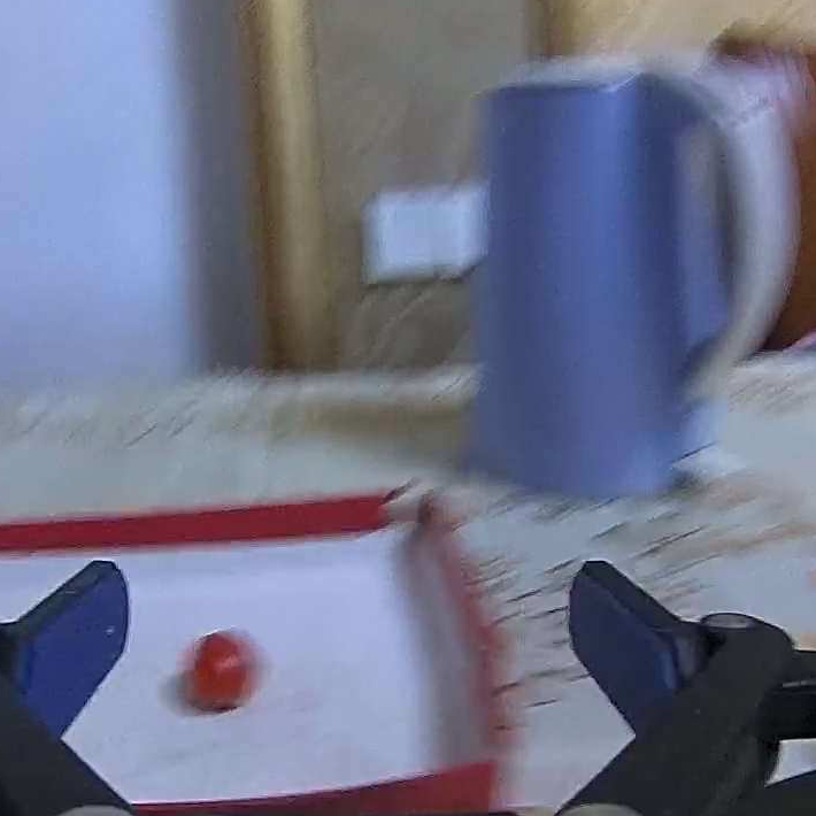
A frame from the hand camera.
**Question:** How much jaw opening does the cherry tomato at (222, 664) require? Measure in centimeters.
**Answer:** approximately 2.6 centimetres

